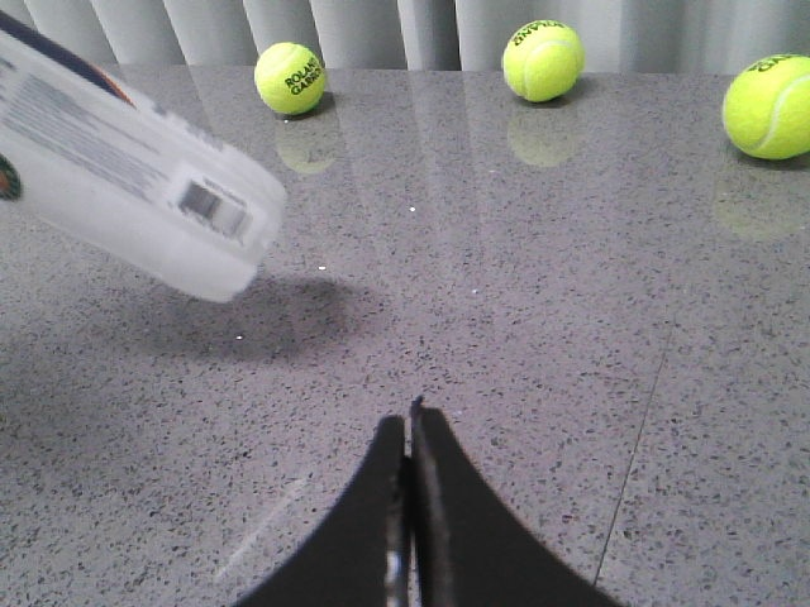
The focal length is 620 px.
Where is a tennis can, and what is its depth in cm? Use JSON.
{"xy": [128, 190], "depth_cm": 26.9}
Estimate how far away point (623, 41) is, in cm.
57.0
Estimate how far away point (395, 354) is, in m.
0.34
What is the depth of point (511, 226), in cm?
41.2
